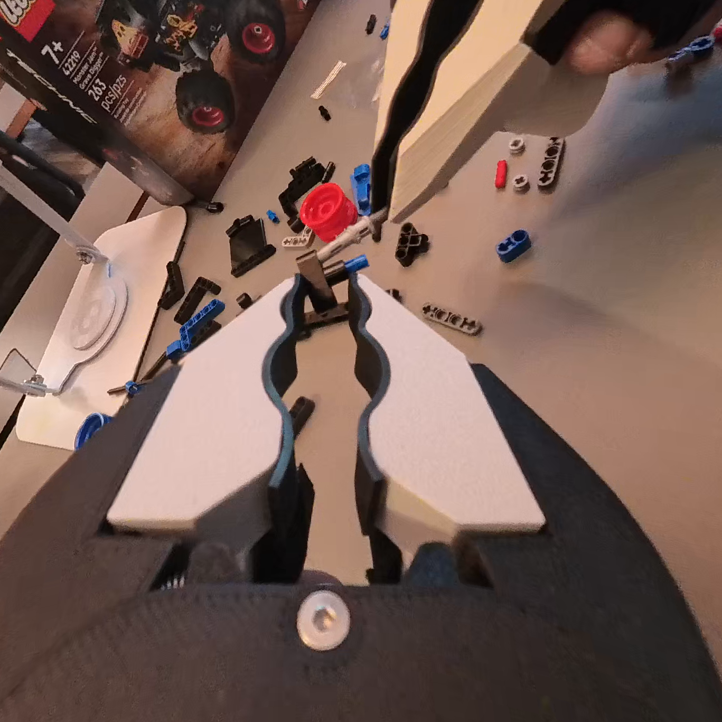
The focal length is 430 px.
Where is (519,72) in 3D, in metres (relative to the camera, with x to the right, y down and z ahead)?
(0.041, -0.076, 0.108)

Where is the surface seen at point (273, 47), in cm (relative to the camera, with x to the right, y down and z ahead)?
(-8.0, -28.4, 35.4)

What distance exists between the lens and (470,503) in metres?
0.070

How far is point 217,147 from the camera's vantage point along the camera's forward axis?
341 mm

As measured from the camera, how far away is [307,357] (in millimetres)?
244

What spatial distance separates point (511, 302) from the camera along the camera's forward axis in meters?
0.196

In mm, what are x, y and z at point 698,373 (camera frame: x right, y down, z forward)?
(114, 3, 157)

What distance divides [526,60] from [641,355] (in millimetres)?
113

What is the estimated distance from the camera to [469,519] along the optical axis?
6.7 centimetres

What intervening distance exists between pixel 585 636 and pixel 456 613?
0.054 feet

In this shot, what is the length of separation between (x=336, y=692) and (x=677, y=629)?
0.043 m

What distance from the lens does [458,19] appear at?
0.422 feet

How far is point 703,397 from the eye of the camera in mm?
154

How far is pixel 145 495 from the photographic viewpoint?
0.067 m

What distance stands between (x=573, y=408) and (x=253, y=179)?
28.8 cm

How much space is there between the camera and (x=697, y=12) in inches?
4.17
